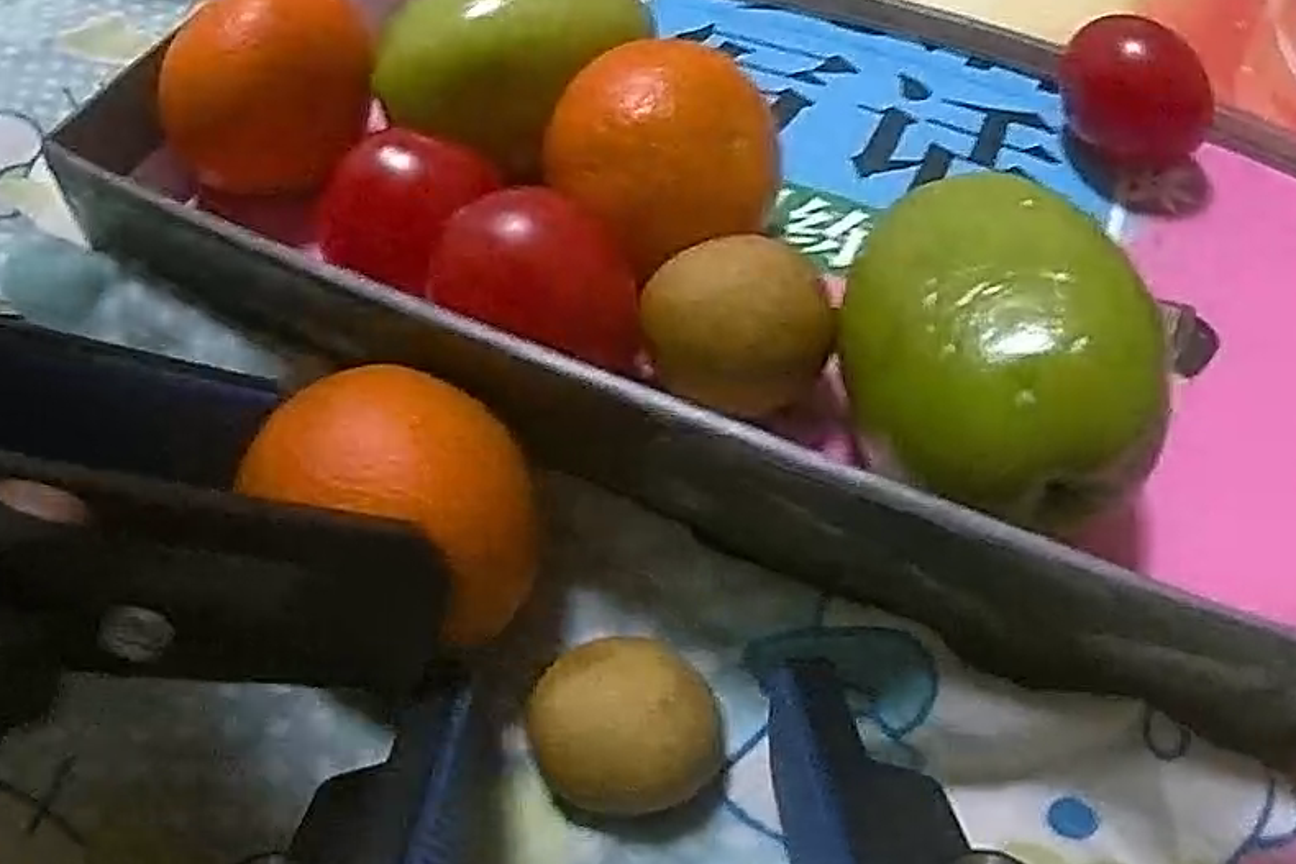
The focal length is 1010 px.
[request] Tell me the width of the small tan-yellow round fruit in the real world.
[reply] 23 mm wide.
